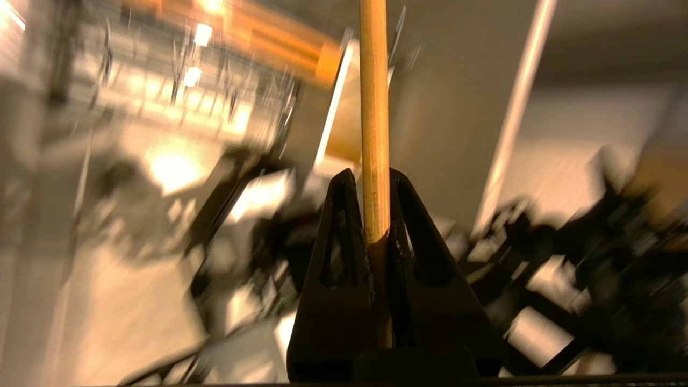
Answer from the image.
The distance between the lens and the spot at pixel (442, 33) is 427 mm.
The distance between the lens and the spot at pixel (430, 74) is 435 mm.
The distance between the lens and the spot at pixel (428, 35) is 452 mm.
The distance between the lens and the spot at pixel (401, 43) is 503 mm.
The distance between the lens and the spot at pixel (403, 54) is 493 mm.
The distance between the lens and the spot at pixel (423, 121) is 436 mm.
